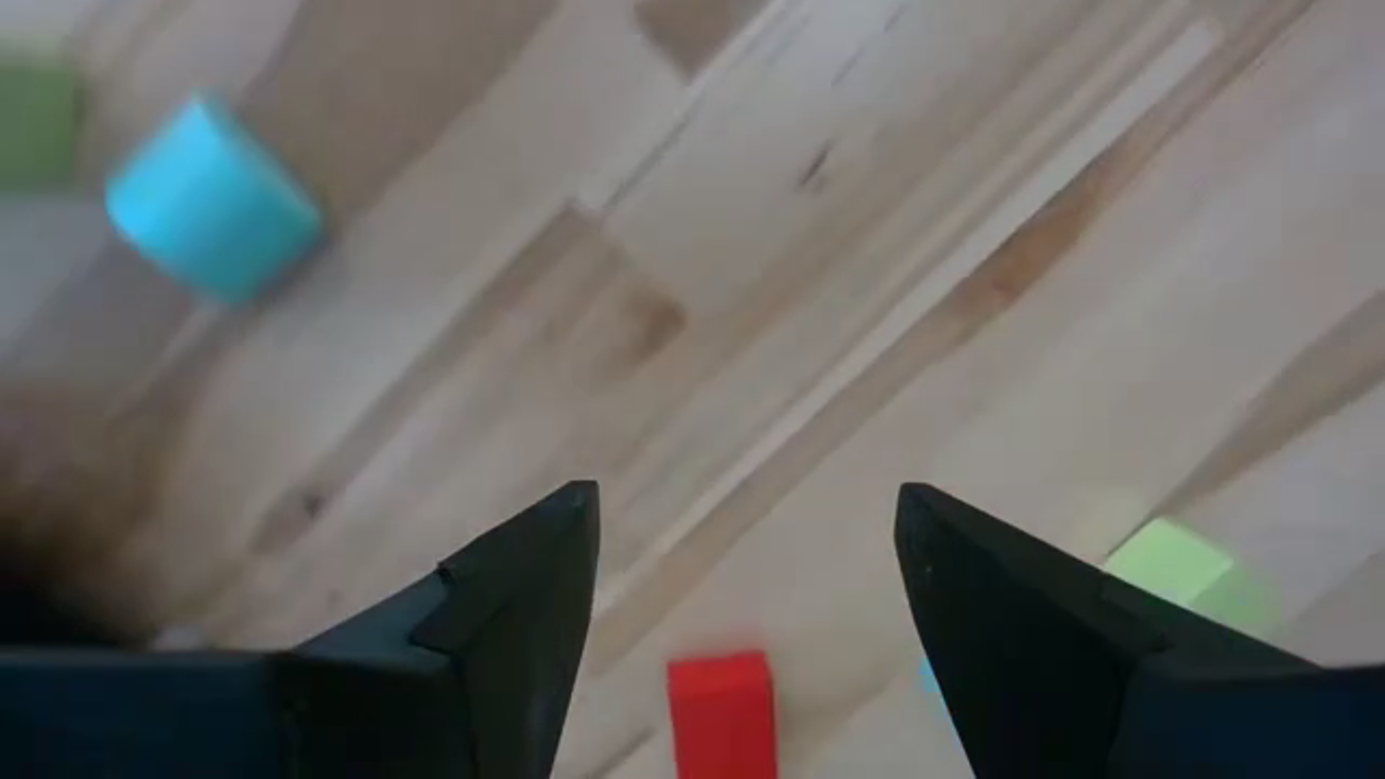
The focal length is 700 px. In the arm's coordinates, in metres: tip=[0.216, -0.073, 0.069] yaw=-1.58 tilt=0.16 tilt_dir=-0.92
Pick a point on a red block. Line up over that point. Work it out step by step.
Red block: pixel (719, 704)
Spot straight below the gripper: (696, 389)
Gap right in the picture: about 0.006 m
Gap up in the picture: about -0.096 m
Picture right, in the arm's axes = (cos(yaw), sin(yaw)) = (cos(-1.58), sin(-1.58)) = (-0.009, -1.000)
Picture up, in the arm's axes = (-sin(yaw), cos(yaw)) = (1.000, -0.009)
Move = gap right * picture right + gap up * picture up = 0.006 * (-0.009, -1.000) + (-0.096) * (1.000, -0.009) = (-0.096, -0.005) m
Target = tip + move = (0.216, -0.073) + (-0.096, -0.005) = (0.120, -0.078) m
Length of the move = sqrt((-0.096)^2 + (-0.005)^2) = 0.096 m
Already lined up (within 0.02 m)? 0.096 >= 0.02, so no
